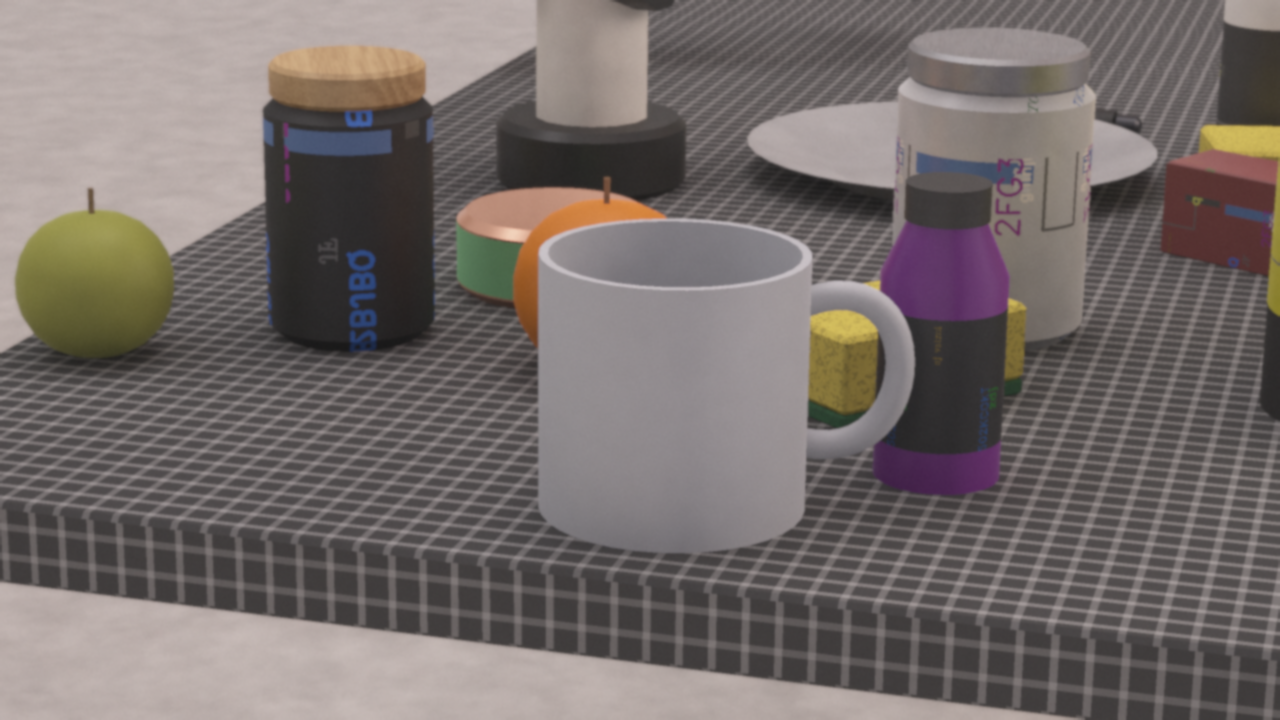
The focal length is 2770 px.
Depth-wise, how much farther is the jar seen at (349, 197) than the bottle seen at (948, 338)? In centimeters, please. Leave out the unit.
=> 14.5
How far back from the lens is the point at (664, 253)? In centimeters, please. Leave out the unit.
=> 97.0
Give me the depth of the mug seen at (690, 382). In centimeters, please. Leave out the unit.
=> 89.2
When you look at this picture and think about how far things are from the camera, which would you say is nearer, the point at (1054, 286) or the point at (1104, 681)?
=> point at (1104, 681)
